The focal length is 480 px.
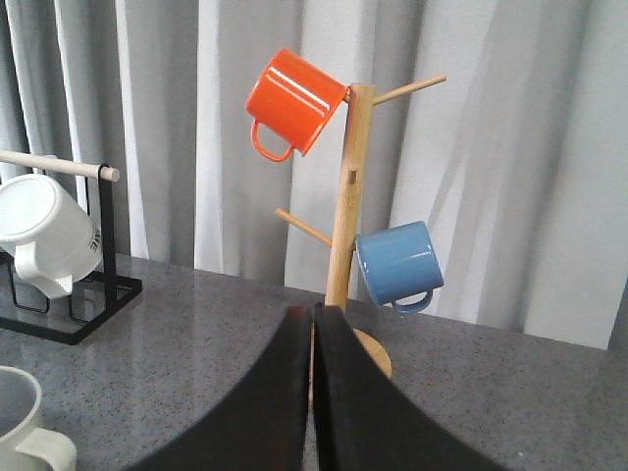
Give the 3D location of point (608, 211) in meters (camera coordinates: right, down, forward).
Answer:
(0.312, -0.015, 0.519)

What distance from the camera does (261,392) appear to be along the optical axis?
7.6cm

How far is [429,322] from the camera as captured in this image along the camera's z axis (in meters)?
0.599

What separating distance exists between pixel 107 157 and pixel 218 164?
204 millimetres

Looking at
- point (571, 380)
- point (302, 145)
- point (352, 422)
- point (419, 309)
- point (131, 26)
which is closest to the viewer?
point (352, 422)

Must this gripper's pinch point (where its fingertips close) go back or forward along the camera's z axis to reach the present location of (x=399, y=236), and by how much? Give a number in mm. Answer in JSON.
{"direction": "forward", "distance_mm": 327}

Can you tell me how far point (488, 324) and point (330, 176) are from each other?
0.898 feet

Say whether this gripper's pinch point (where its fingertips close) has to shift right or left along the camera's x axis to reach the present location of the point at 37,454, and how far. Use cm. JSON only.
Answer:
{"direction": "left", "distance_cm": 16.2}

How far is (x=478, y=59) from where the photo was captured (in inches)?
19.56

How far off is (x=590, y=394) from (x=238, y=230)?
45.5cm

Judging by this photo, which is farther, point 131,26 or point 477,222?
point 131,26

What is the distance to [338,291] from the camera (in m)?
0.475

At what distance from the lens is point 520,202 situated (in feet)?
1.826

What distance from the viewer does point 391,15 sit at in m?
0.528

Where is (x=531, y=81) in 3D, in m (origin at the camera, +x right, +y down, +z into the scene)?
(0.224, -0.151, 0.509)

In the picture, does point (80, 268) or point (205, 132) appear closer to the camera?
point (80, 268)

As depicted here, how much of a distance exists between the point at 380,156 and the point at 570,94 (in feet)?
0.696

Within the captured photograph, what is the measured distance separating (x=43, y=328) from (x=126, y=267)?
0.175 m

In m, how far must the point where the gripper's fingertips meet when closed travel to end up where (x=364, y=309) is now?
0.507

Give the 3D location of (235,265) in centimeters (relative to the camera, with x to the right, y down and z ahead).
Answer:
(-11.7, 5.7, 68.1)

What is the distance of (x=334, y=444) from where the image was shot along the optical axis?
61 mm

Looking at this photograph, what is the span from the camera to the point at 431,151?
543 mm

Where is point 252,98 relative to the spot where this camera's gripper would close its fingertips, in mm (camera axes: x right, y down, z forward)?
(-57, -141, 296)

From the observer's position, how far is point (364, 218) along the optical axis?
62.3cm

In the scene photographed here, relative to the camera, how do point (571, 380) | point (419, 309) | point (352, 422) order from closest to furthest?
point (352, 422) → point (419, 309) → point (571, 380)

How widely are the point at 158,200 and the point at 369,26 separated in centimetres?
37.4

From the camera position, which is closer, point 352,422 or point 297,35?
point 352,422
